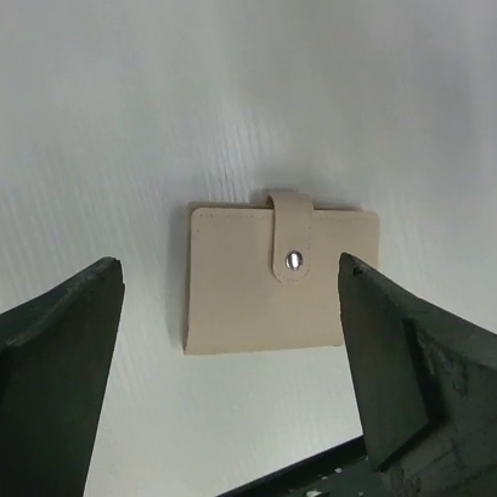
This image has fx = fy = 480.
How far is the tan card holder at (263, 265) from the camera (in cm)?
25.8
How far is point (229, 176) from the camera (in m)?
0.248
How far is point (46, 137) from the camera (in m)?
0.221
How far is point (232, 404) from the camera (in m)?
0.260
